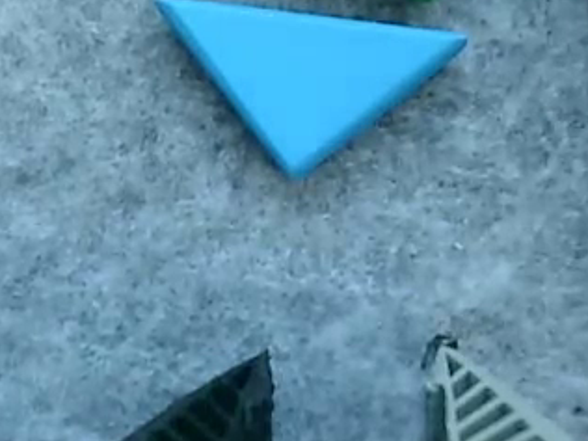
Measured from the camera, pixel (389, 289) is 0.13 m away.
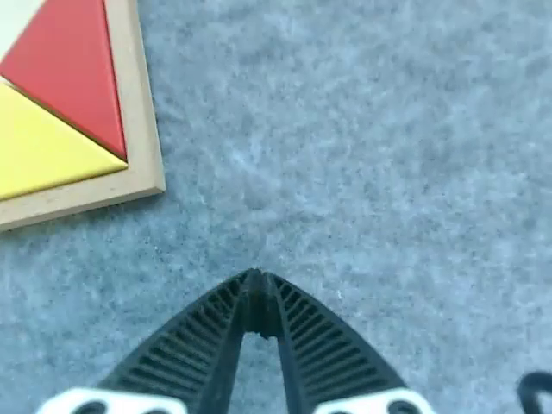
Measured from the camera, pixel (109, 210) is 0.15 m away.
